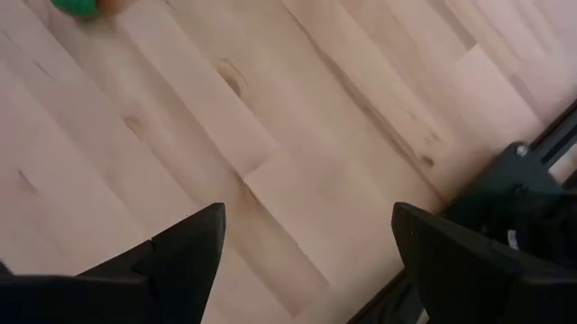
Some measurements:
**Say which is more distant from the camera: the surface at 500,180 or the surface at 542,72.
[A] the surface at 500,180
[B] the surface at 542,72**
B

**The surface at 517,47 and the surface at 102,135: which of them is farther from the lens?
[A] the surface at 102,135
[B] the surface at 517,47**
B

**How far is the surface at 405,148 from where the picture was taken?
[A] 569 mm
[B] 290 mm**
B

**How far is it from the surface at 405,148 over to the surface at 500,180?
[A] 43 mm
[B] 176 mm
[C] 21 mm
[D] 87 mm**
D

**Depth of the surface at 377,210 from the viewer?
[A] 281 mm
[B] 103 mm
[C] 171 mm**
A

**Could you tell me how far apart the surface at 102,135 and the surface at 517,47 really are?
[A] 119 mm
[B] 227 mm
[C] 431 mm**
C

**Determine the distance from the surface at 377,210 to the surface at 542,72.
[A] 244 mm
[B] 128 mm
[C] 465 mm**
A

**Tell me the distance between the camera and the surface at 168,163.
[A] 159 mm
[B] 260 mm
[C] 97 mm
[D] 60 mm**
B

